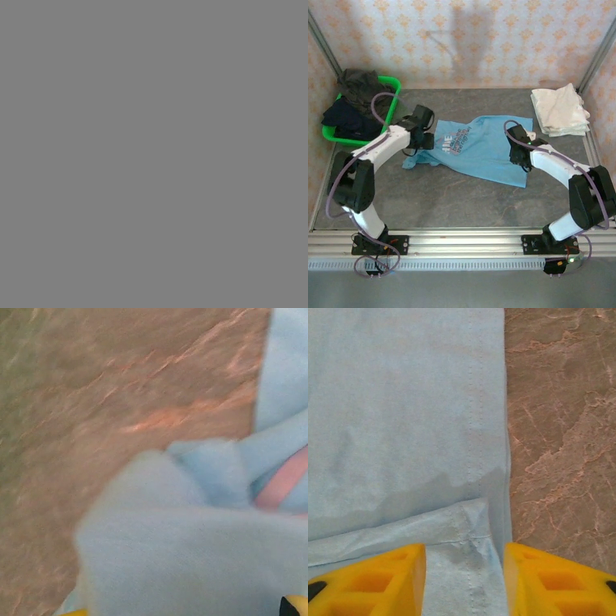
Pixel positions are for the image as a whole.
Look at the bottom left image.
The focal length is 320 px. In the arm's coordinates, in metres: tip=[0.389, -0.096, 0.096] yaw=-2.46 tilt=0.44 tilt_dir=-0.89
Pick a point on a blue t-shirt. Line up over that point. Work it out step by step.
Blue t-shirt: at (177, 567)
Spot straight below the gripper: (193, 613)
Error right in the image: about -0.004 m
Error up in the image: about 0.014 m
Image right, in the arm's axes = (cos(yaw), sin(yaw)) = (cos(-2.46), sin(-2.46)) = (-0.777, -0.630)
Image up, in the arm's axes = (-sin(yaw), cos(yaw)) = (0.630, -0.777)
Move = error right * image right + error up * image up = -0.004 * (-0.777, -0.630) + 0.014 * (0.630, -0.777) = (0.012, -0.008) m
Goal = tip + move = (0.389, -0.096) + (0.012, -0.008) = (0.401, -0.104) m
Length of the move = sqrt(0.012^2 + (-0.008)^2) = 0.014 m
Lined up to begin with (within 0.02 m)? 0.014 < 0.02, so yes
